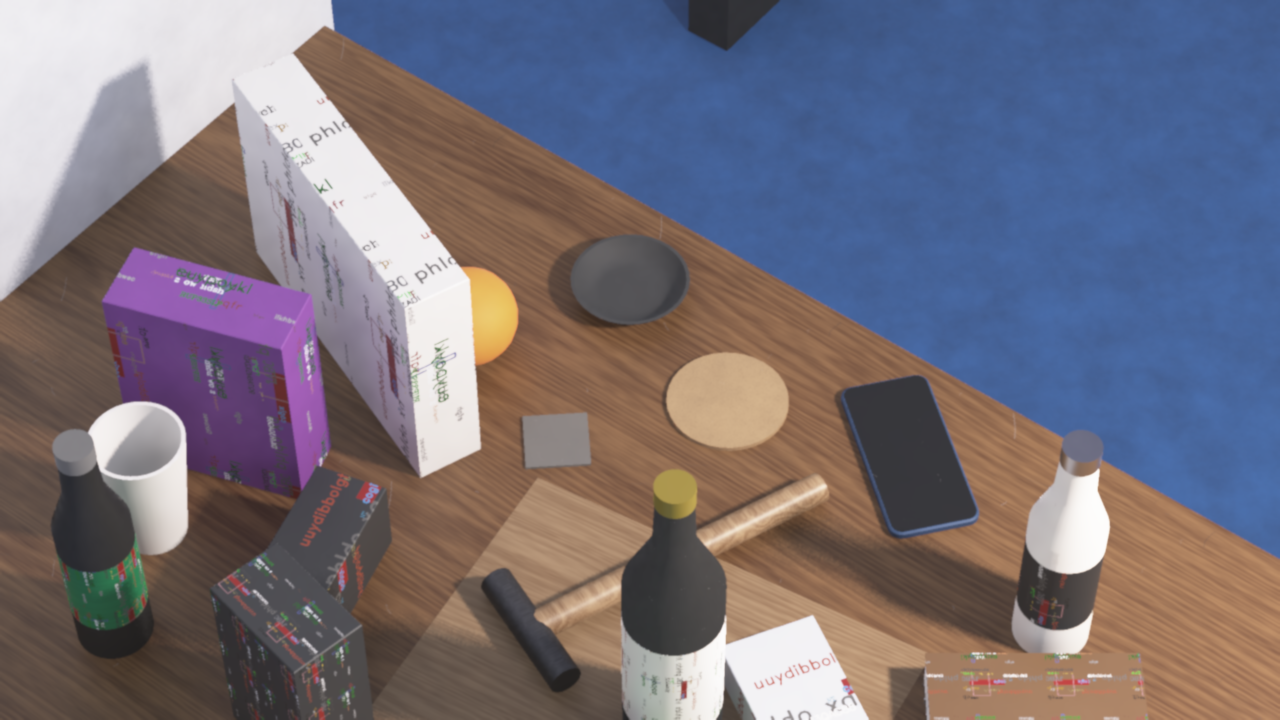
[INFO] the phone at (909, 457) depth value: 2.49 m
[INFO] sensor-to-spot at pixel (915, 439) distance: 2.50 m
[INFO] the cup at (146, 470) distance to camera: 2.44 m
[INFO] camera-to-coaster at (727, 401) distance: 2.53 m
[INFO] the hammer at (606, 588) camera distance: 2.39 m
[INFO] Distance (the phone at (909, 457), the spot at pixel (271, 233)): 0.57 m
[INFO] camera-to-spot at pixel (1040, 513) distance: 2.27 m
